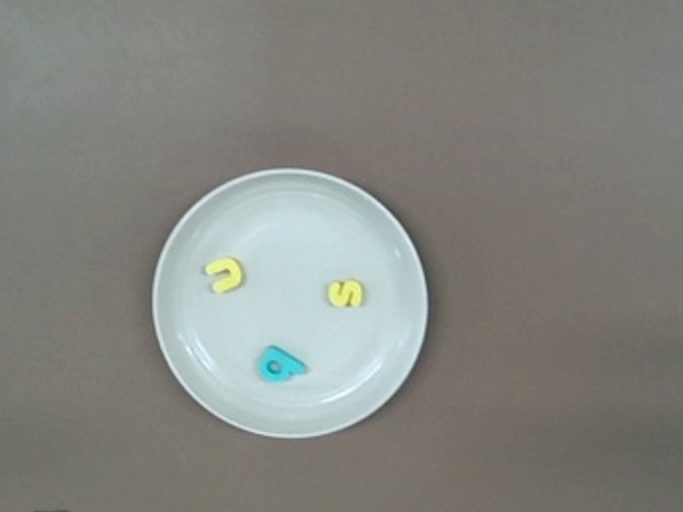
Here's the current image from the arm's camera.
<question>Camera-to-spot at (361, 15) range? In centimetres, please. No need to be exact.</question>
<answer>56 centimeters.</answer>
<question>Camera-to-spot at (17, 357) range? In centimetres, please. No need to be exact.</question>
<answer>60 centimeters.</answer>
<question>Camera-to-spot at (135, 431) range? In centimetres, please. No need to be exact.</question>
<answer>61 centimeters.</answer>
<question>Camera-to-spot at (677, 203) range? In centimetres, please. No need to be exact.</question>
<answer>56 centimeters.</answer>
<question>Camera-to-spot at (369, 37) range? In centimetres, please. No need to be exact.</question>
<answer>56 centimeters.</answer>
<question>Camera-to-spot at (427, 477) range? In centimetres, please. No need to be exact.</question>
<answer>60 centimeters.</answer>
<question>How far from the camera would you say the spot at (157, 461) is? In centimetres, please. No need to be exact.</question>
<answer>61 centimeters.</answer>
<question>What's the as-the-crow-flies distance from the spot at (361, 15) to the spot at (17, 357)? In centimetres, please. No need to be exact.</question>
<answer>37 centimeters.</answer>
